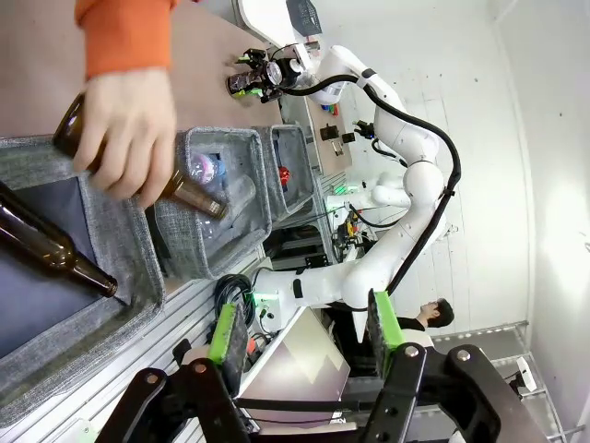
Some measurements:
depth at the grey fabric basket near column 121, row 243 (m) = 0.394
estimated 3D distance, the grey fabric basket near column 121, row 243 to pixel column 45, row 284 (m) = 0.120
camera proximity pixel column 255, row 263 vs pixel column 21, row 176 = pixel column 21, row 176
which farther pixel column 280, row 240 or pixel column 45, row 284 = pixel column 280, row 240
pixel column 266, row 414 depth estimate (m) = 0.800
